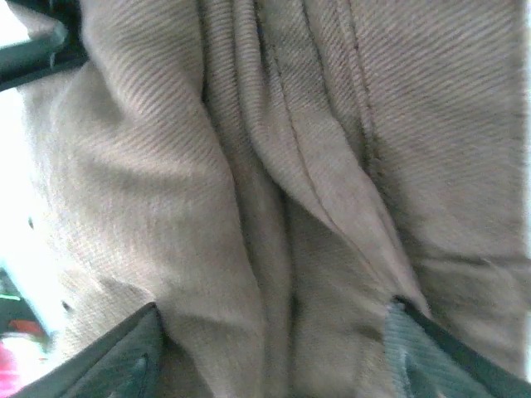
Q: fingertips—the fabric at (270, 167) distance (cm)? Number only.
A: 4
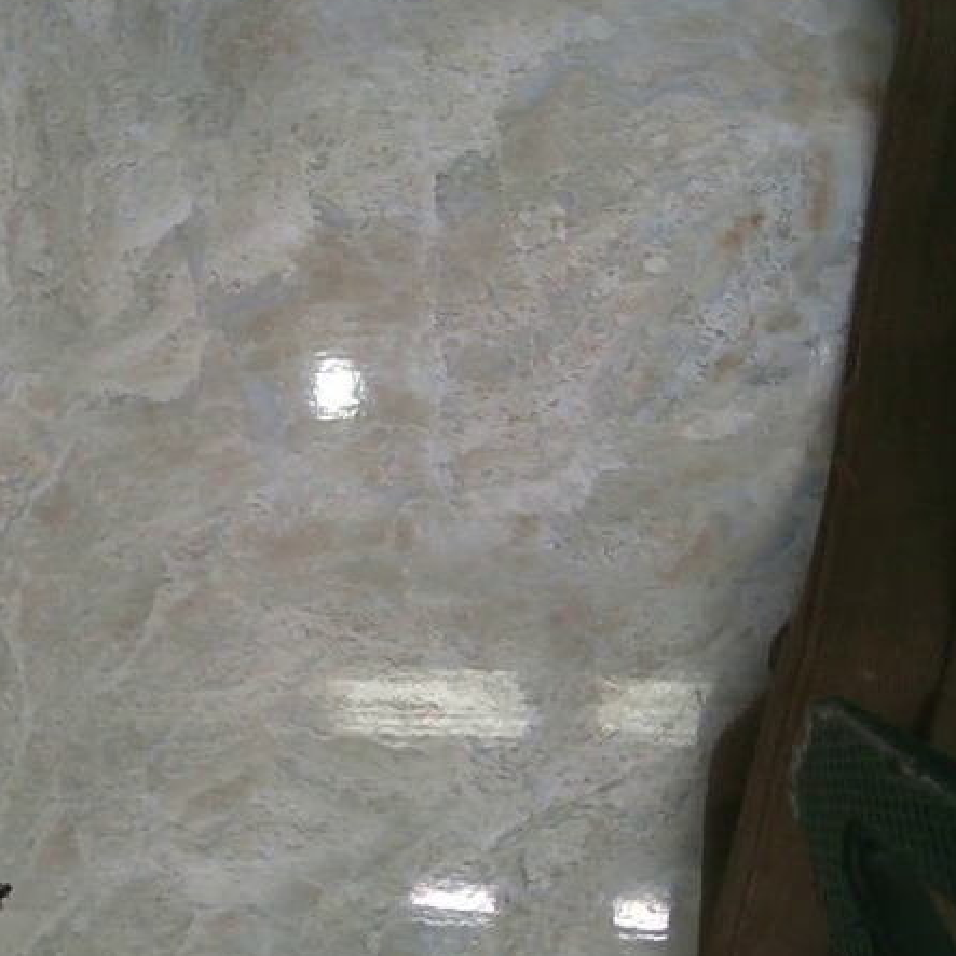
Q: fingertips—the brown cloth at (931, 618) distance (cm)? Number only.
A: 17
